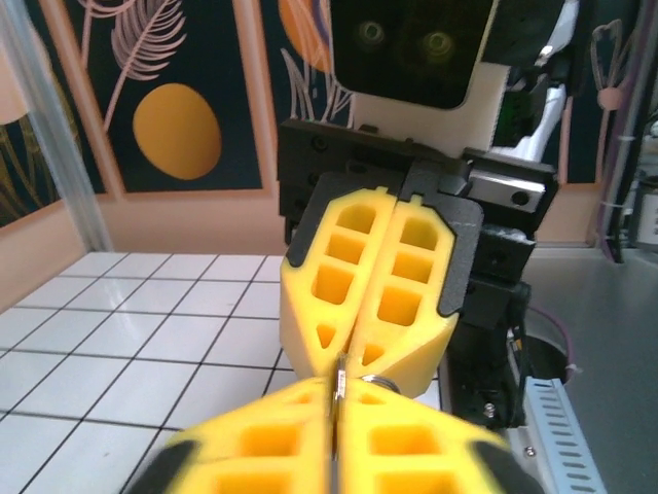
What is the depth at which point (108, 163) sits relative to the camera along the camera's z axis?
2.717ft

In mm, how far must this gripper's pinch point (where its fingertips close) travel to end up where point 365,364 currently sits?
15

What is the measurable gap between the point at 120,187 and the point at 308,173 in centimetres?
82.3

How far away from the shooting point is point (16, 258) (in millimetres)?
742

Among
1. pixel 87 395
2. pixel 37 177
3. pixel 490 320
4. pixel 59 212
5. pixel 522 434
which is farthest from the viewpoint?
pixel 59 212

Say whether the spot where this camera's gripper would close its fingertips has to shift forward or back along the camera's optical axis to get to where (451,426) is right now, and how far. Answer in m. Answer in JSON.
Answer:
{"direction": "back", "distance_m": 0.025}

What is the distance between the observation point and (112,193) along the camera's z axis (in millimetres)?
861

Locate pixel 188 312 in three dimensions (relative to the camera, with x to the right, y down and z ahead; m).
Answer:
(-0.216, 0.098, 0.633)

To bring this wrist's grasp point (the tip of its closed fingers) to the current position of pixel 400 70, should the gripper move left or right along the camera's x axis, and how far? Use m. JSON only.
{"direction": "right", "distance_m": 0.020}

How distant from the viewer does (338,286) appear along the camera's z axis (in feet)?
0.38

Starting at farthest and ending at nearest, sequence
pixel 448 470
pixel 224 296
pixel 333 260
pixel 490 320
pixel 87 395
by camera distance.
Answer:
pixel 224 296 > pixel 87 395 > pixel 490 320 > pixel 333 260 > pixel 448 470

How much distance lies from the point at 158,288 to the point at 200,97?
0.35m

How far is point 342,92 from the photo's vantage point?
2.254ft

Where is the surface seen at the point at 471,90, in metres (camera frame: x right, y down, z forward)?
(0.045, -0.049, 0.125)

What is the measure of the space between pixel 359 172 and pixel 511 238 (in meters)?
0.06

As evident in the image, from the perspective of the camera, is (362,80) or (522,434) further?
(522,434)

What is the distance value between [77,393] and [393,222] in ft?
1.74

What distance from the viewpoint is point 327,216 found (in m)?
0.12

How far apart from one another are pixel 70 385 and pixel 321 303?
0.54 meters

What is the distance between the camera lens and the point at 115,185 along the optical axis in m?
0.85

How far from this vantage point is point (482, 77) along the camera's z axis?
12.1cm

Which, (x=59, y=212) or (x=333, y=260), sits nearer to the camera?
(x=333, y=260)

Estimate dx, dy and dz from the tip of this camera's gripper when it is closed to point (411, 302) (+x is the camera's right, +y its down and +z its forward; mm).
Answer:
(22, -20, 18)

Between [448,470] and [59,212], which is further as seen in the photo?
[59,212]

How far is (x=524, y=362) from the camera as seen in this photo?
1.502 feet

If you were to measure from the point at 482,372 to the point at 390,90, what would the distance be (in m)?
0.41

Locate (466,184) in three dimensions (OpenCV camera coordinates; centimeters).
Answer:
(4.5, -2.1, 13.1)
